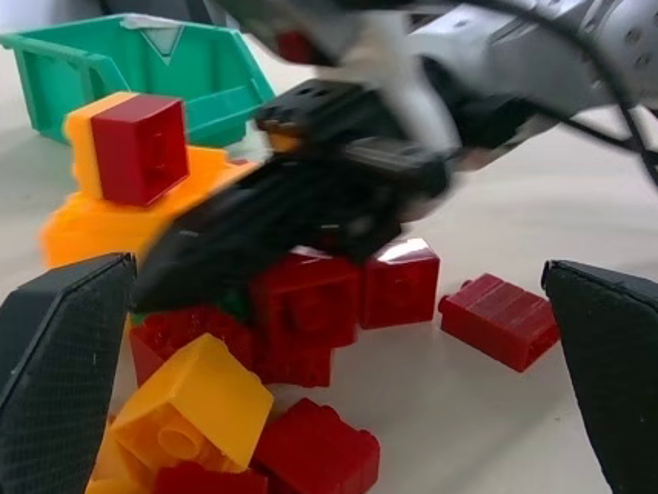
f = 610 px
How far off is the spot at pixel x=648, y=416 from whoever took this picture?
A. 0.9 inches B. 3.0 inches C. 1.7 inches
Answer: B
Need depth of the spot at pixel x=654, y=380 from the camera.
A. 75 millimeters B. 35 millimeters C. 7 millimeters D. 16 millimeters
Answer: A
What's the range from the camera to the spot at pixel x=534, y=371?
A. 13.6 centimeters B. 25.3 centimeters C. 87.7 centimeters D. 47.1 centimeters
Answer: B
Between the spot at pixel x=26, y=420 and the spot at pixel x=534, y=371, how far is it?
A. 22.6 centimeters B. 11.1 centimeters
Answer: A
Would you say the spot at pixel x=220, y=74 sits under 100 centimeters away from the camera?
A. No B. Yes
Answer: B
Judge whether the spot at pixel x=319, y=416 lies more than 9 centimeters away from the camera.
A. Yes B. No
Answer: A
